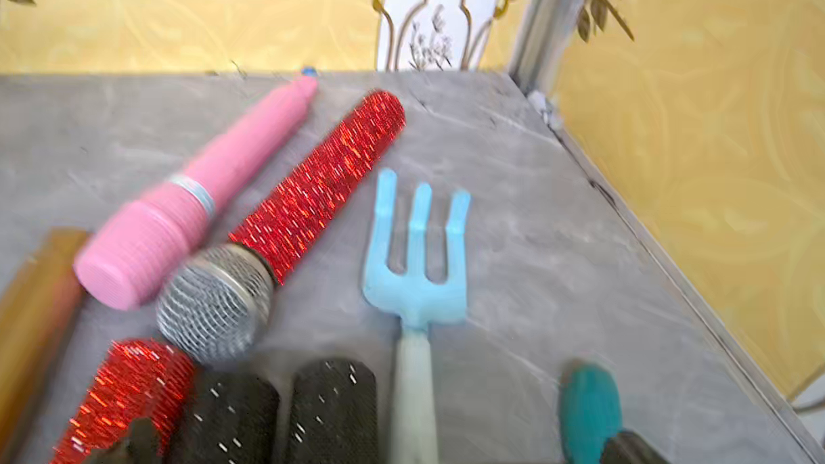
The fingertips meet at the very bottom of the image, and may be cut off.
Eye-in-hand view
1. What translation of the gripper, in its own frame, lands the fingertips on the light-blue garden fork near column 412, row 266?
Right: 26 millimeters, down: 74 millimeters, forward: 169 millimeters.
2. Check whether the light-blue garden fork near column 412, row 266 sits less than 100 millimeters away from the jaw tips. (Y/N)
N.
